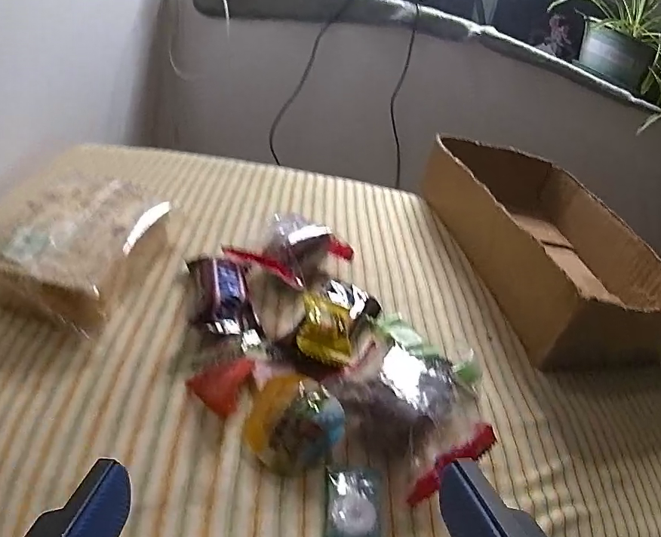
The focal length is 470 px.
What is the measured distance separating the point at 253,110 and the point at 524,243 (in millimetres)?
521

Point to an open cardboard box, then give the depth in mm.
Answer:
(551, 259), 270 mm

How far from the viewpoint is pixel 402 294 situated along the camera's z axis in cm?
31.0

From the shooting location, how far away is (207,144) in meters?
0.724

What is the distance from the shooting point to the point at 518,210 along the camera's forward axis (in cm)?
48.4

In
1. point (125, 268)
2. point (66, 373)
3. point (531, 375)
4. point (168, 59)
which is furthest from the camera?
point (168, 59)

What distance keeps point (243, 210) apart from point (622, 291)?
34.9 centimetres

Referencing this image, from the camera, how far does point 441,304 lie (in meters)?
0.311

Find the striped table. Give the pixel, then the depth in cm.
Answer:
(7, 441), 15.3 cm

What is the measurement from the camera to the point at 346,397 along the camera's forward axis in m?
0.193

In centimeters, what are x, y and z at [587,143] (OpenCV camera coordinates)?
(45.6, -23.5, 71.5)

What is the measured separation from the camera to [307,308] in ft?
0.760

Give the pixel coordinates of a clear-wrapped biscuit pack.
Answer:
(75, 253)

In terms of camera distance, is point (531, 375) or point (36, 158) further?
point (36, 158)

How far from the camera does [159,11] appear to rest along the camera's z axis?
1.951 feet

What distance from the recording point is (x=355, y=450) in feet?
0.627

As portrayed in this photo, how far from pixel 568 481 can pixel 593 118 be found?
701mm

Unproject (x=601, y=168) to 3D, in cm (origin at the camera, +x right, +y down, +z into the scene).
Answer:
(49.6, -19.9, 73.7)

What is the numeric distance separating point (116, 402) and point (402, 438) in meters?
0.128

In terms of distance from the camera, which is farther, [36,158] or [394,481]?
[36,158]
